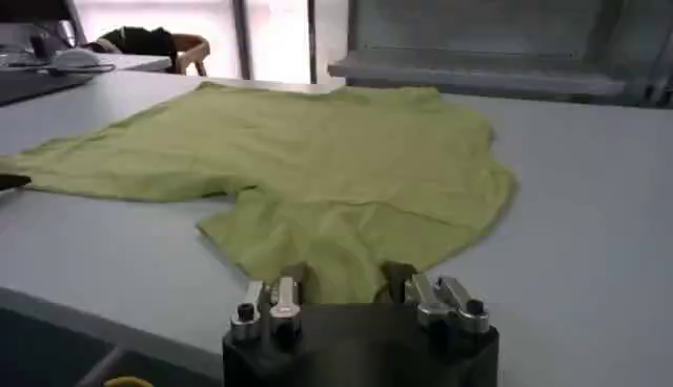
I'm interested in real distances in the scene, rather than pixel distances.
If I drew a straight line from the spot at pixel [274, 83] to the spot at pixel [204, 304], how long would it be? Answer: 0.606 m
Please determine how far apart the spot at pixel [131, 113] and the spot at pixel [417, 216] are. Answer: 0.494 m
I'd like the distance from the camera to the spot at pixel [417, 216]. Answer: 0.292 m
